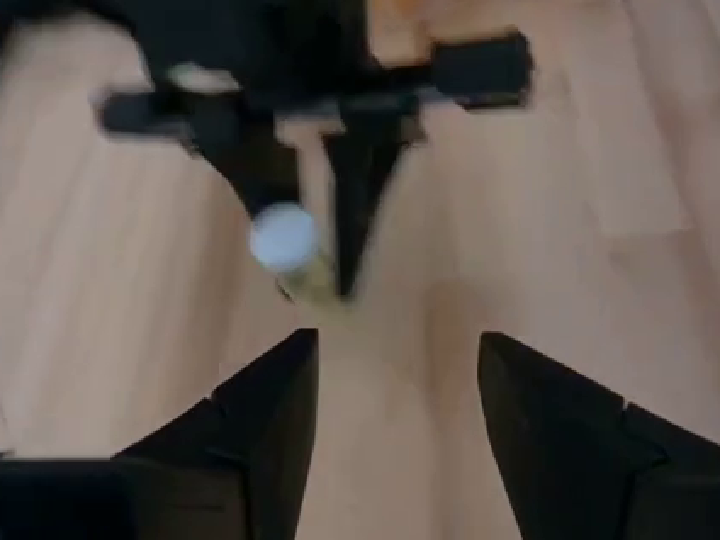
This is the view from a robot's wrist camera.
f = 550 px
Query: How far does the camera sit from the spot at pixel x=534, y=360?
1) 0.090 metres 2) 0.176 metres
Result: 1
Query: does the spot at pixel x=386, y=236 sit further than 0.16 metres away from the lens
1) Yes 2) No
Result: 1
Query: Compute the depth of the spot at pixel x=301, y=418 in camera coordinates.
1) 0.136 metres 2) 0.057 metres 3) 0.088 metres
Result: 3
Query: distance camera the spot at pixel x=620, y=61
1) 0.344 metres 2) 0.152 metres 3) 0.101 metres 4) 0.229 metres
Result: 1
